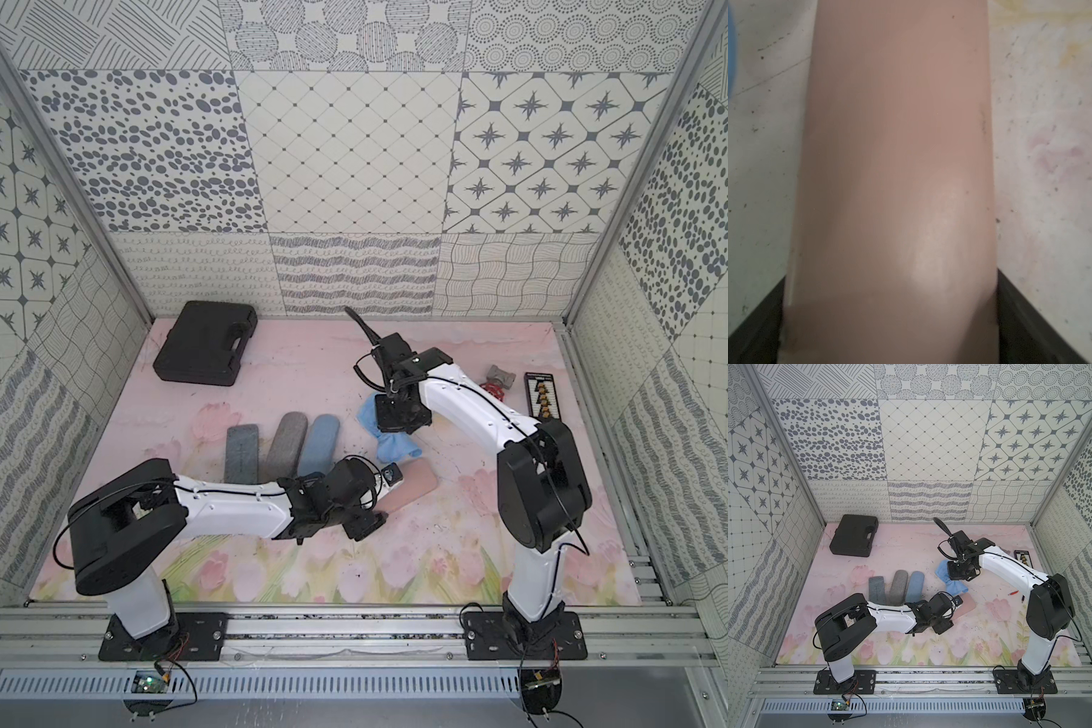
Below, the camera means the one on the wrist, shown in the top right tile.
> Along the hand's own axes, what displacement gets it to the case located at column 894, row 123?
1 millimeter right, then 58 millimeters up, then 14 millimeters forward.
